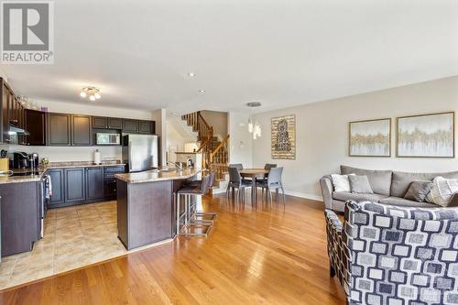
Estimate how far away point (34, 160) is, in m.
4.70
